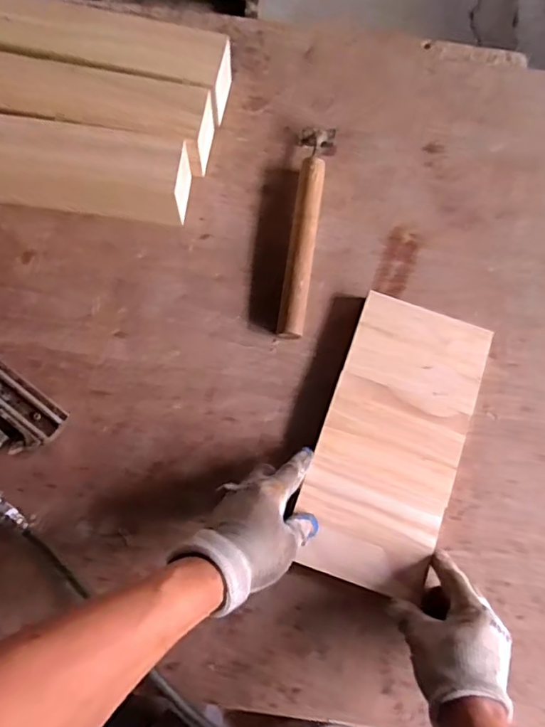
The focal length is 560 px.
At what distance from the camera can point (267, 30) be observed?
2.530 ft

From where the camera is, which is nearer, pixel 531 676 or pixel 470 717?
pixel 470 717

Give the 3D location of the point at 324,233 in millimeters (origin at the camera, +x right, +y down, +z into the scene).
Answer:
(65, -164, 702)

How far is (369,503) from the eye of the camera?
60.1 centimetres

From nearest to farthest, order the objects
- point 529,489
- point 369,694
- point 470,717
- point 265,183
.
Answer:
point 470,717, point 369,694, point 529,489, point 265,183

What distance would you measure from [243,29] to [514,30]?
1557mm

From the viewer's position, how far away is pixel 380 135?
0.740 meters

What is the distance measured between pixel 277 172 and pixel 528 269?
1.121ft

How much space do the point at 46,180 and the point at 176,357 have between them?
289 millimetres

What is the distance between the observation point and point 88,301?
669mm

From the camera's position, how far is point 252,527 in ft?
1.641

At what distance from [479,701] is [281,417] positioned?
32.6cm

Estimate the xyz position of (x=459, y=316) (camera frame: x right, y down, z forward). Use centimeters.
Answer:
(23.0, -5.8, 68.3)

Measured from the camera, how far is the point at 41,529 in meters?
0.603

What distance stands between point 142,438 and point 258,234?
28.8 cm

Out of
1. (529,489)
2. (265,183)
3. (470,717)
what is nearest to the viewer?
(470,717)

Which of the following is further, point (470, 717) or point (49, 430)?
point (49, 430)

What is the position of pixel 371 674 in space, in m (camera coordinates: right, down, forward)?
(0.103, 0.321, 0.575)

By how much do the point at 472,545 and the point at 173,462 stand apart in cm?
34.3

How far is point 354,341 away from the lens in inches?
25.44

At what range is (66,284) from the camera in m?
0.671

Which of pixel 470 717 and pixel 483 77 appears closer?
pixel 470 717

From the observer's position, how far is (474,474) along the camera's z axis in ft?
2.067
